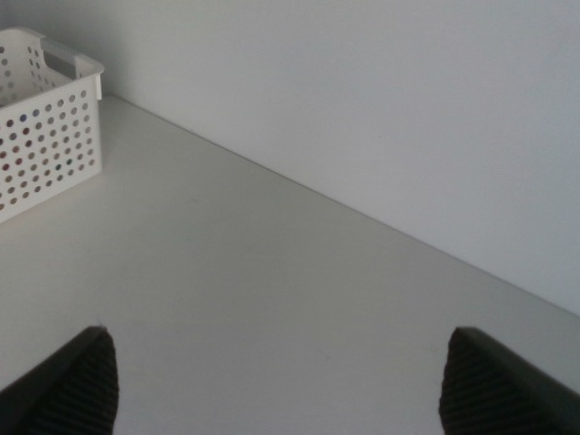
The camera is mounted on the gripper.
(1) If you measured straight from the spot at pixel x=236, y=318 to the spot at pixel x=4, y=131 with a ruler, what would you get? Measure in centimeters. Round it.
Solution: About 30 centimeters
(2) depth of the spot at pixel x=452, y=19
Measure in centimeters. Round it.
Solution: About 51 centimeters
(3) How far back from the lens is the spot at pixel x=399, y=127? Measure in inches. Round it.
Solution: About 23 inches
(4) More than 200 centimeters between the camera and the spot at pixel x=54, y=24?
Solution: No
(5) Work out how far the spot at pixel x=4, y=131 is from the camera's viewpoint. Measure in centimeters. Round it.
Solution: About 54 centimeters
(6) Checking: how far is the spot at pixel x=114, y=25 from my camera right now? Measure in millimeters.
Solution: About 785 millimeters
